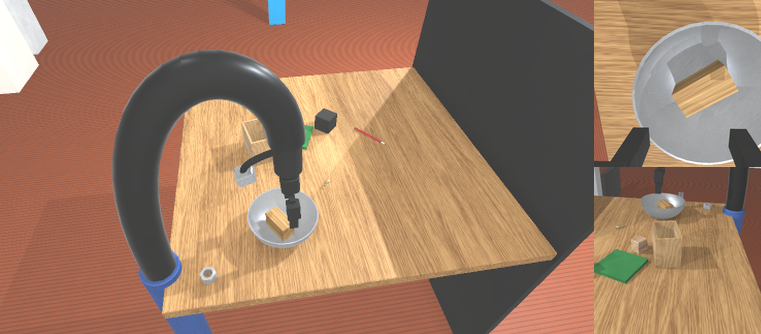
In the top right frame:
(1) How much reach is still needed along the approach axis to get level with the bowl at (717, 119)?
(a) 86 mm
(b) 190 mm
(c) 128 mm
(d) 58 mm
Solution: (a)
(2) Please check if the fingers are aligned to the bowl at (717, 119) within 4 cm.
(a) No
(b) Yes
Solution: (a)
